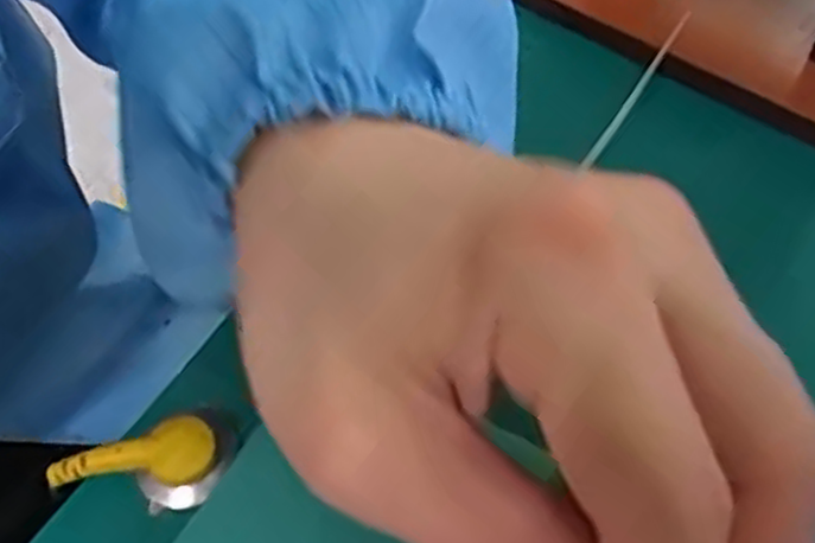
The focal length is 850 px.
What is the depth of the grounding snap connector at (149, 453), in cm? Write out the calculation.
Edges: (50, 487), (211, 424)
Actual span ≈ 4.1 cm
Span in pixels = sqrt((211 - 50)^2 + (487 - 424)^2) = 173 px
Depth = focal length * actual span / span in pixels = 850 * 4.1 / 173 = 20.1 cm
